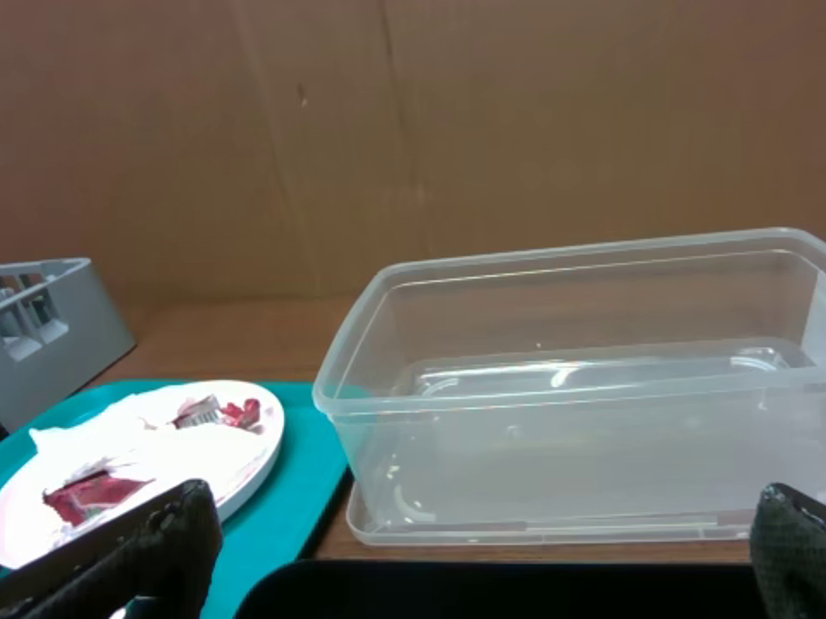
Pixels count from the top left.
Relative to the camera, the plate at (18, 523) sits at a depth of 0.352 m.
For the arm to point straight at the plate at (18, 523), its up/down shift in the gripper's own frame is 0.201 m down.
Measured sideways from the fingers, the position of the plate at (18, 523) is 0.297 m left.
